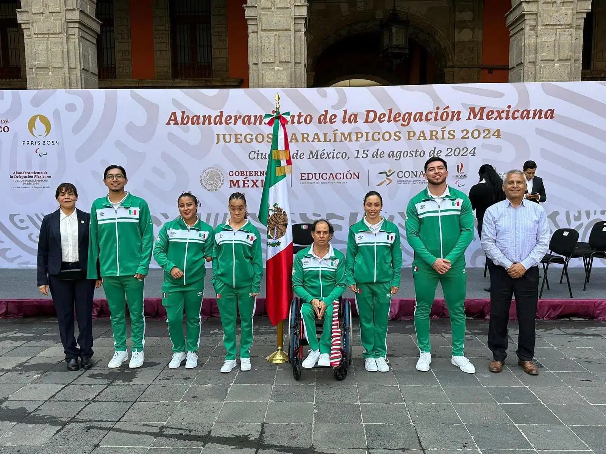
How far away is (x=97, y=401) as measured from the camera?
369 centimetres

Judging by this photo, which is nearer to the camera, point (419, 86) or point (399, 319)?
point (399, 319)

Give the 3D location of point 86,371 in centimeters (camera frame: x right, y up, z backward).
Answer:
(-190, -127, -432)

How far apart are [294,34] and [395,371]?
6.11m

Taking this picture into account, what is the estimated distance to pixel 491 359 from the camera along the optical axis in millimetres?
4477

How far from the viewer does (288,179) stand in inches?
210

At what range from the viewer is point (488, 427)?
10.5 ft

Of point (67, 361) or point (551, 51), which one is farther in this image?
point (551, 51)

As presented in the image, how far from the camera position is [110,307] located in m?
4.38

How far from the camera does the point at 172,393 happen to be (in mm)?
3822

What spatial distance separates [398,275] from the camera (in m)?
4.19

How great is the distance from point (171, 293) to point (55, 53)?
639cm

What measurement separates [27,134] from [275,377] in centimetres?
558

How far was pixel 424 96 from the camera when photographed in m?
7.06

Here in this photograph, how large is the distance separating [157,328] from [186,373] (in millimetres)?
1524

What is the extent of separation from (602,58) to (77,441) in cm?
1472

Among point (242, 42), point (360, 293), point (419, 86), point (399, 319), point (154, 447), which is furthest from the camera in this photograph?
point (242, 42)

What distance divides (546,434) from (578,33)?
295 inches

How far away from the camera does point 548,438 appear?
3061 mm

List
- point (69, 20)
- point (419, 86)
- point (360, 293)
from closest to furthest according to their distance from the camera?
point (360, 293) < point (419, 86) < point (69, 20)

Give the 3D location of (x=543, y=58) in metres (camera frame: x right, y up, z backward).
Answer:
(3.98, 2.79, -8.16)

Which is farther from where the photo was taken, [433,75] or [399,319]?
[433,75]

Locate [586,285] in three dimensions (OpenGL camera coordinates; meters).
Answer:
(3.64, -0.75, -6.34)
